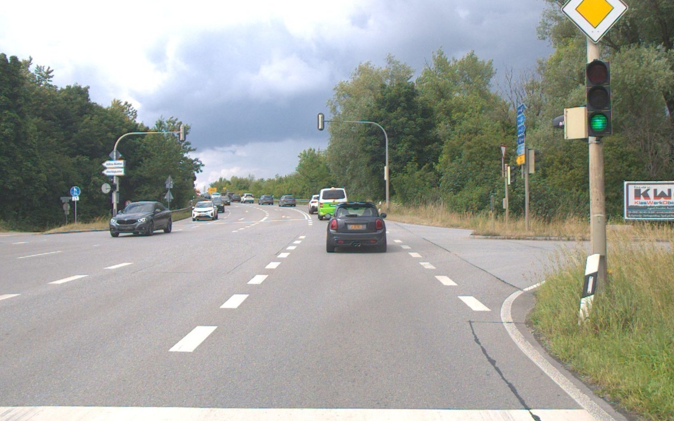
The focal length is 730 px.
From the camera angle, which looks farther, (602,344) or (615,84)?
(615,84)

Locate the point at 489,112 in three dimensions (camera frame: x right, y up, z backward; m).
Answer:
(14.63, 8.92, -69.54)

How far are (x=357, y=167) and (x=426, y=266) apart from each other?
5361cm

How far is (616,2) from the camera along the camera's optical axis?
8843mm

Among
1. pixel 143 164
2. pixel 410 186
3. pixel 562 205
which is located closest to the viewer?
pixel 562 205

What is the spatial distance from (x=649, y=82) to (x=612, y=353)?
35.0m

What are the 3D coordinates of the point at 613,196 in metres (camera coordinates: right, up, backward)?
(14.06, 0.71, -36.94)

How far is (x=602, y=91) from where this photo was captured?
3807 centimetres

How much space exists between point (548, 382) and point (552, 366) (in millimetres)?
484

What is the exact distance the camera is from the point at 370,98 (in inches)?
2526

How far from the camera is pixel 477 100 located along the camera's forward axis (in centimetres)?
6058

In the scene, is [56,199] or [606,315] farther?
[56,199]

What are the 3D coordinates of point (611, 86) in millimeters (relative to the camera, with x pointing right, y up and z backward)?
(14736, 6351, -38849)

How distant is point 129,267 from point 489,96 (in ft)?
204

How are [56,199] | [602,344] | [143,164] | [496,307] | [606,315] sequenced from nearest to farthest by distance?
[602,344]
[606,315]
[496,307]
[56,199]
[143,164]

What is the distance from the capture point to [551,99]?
44.9 meters

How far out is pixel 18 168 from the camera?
47344 mm

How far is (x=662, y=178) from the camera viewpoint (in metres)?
41.7

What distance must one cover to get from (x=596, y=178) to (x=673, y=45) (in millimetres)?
10747

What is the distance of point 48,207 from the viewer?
63.7 m

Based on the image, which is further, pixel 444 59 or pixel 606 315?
pixel 444 59

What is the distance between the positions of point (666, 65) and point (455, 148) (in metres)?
17.5

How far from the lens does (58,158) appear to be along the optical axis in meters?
64.6
